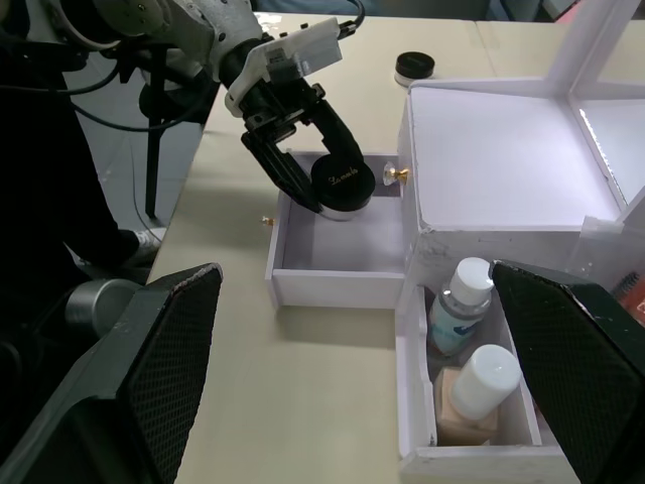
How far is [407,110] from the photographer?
0.320 meters

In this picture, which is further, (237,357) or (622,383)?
(237,357)

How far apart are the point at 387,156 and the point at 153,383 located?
334 mm

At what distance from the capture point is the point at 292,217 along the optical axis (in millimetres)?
381

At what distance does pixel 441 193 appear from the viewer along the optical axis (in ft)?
0.847

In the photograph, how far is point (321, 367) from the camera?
308 mm

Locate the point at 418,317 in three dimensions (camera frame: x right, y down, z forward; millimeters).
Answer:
(63, 52, 263)

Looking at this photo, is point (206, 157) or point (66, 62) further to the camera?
point (206, 157)

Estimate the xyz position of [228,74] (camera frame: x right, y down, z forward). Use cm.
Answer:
(-7.3, -12.7, 30.4)

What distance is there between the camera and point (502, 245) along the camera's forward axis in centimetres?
24.0

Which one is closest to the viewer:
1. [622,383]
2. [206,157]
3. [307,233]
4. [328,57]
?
[622,383]

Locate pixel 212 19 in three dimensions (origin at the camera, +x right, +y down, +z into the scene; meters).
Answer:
(-0.083, -0.163, 0.293)

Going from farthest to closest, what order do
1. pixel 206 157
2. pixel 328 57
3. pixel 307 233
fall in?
pixel 206 157 → pixel 307 233 → pixel 328 57

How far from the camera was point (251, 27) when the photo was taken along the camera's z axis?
0.979ft

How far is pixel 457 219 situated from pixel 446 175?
4.0 cm

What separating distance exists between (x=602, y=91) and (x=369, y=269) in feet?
0.795

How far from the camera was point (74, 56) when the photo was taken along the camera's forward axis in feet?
1.051

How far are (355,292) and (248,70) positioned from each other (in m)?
0.182

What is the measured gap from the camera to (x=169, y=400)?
69 millimetres

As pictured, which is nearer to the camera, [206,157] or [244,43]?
[244,43]

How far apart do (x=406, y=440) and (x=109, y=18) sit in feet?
1.224

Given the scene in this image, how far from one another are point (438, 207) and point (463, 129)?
0.088 meters

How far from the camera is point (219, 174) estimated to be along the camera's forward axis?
1.440ft
